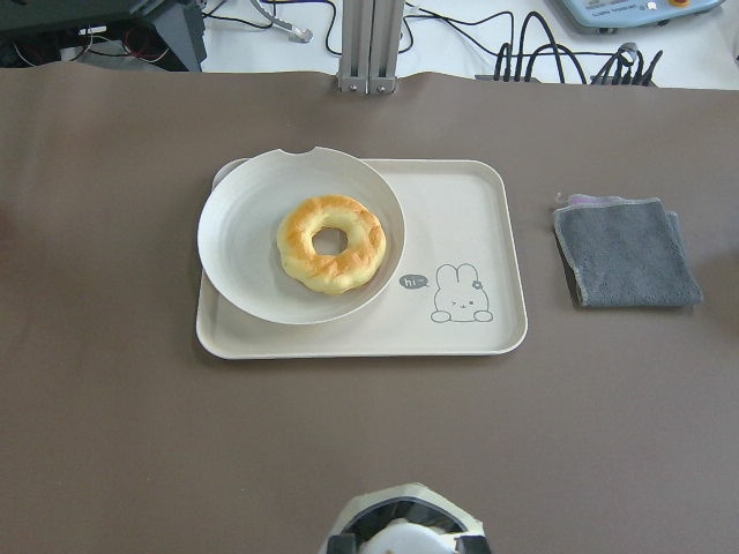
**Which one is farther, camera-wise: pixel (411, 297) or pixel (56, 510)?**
Pixel (411, 297).

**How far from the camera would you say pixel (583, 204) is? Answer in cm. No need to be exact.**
57 centimetres.

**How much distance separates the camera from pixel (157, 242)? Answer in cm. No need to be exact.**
53 centimetres.

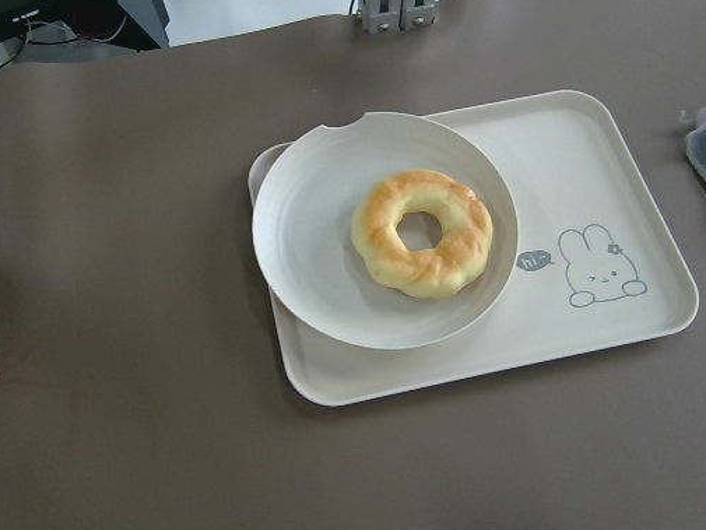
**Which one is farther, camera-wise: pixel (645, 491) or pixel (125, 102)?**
Pixel (125, 102).

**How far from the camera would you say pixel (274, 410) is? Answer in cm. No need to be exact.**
49 centimetres.

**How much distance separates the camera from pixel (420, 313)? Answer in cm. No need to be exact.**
51 centimetres.

